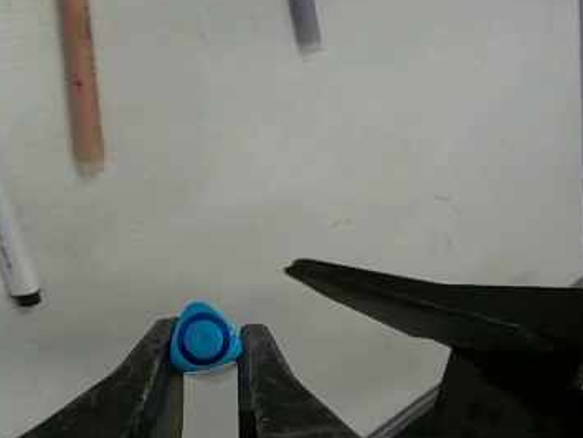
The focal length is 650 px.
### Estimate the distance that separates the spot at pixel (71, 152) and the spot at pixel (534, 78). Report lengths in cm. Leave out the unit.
42.1

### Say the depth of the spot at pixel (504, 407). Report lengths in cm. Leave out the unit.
21.4

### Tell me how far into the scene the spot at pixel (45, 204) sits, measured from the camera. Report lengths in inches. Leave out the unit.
11.0

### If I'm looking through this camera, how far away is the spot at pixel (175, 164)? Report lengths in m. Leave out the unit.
0.326

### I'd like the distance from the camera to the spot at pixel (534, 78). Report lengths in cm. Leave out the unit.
56.9

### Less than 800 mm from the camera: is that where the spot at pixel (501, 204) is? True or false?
true

